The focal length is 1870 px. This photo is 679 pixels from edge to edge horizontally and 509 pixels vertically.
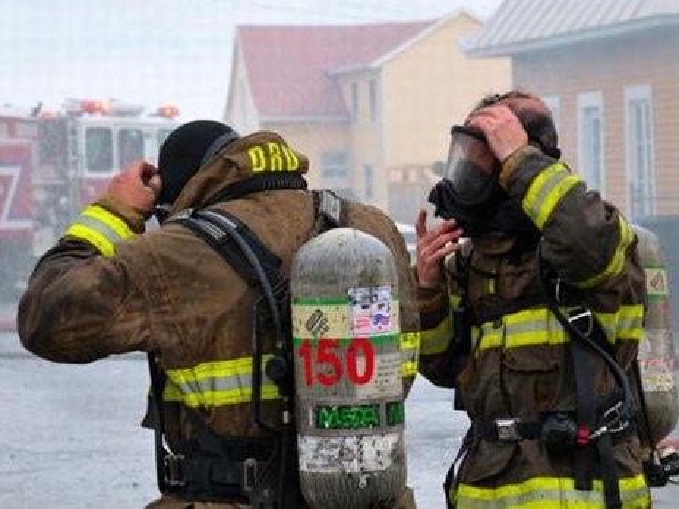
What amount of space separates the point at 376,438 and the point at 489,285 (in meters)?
0.71

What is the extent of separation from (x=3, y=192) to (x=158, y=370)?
20.3 m

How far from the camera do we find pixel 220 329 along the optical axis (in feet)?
11.7

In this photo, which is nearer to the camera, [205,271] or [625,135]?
[205,271]

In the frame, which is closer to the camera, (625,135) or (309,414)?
(309,414)

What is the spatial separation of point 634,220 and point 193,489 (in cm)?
1626

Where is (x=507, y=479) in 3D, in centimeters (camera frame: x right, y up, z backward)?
(35, -47, -393)

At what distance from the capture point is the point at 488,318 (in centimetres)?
402

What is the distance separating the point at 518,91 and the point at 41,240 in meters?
20.4

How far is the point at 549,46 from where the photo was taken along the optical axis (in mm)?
23574

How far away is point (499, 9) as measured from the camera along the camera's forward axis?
25653 millimetres

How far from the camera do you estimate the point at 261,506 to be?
3.53 metres

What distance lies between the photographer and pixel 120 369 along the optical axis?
14.2m

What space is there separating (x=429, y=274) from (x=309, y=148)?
43.3 m

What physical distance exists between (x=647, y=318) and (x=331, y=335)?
1221mm

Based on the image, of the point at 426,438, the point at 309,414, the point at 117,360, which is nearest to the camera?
the point at 309,414

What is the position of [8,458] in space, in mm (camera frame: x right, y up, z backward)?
(-1645, -1013, -9307)

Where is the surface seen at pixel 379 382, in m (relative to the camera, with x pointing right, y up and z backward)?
(0.07, -0.23, -3.42)

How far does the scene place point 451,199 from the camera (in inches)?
158

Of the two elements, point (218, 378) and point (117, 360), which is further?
point (117, 360)

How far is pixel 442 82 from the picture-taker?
48246 millimetres

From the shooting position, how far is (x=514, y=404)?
12.9 feet

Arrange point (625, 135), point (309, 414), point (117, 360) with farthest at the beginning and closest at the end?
1. point (625, 135)
2. point (117, 360)
3. point (309, 414)
